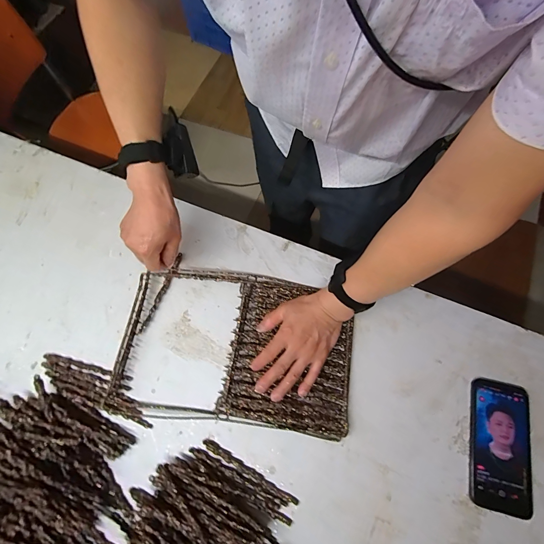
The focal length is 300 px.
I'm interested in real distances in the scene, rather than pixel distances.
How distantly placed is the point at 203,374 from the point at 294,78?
1.394ft

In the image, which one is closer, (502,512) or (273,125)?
(502,512)

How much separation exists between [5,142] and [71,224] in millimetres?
282

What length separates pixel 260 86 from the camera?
0.314m

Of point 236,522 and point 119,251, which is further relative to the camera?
point 119,251

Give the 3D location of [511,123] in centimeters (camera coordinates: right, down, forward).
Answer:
(15.6, -9.7, 19.9)

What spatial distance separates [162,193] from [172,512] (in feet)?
1.370

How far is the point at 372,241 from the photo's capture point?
37.2 cm

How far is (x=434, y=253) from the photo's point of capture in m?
0.287

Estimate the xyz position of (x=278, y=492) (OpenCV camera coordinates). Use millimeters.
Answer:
(8, 309, 427)

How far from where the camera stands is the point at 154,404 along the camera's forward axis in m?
0.471

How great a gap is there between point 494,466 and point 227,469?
14.73 inches

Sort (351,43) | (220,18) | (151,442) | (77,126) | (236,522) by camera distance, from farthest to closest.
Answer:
(77,126) → (151,442) → (236,522) → (220,18) → (351,43)

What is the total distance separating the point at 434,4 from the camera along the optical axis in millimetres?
183

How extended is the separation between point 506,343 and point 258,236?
0.451 m

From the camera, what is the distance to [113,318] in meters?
0.533

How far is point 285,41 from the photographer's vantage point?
242mm

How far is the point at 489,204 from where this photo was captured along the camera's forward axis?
23.5cm

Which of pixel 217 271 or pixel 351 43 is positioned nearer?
pixel 351 43

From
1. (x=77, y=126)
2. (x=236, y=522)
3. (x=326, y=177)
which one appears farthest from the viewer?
(x=77, y=126)

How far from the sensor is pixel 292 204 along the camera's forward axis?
76.3 cm

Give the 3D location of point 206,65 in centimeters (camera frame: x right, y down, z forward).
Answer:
(-37.3, -116.7, 172.4)

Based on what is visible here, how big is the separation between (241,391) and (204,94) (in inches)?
69.28
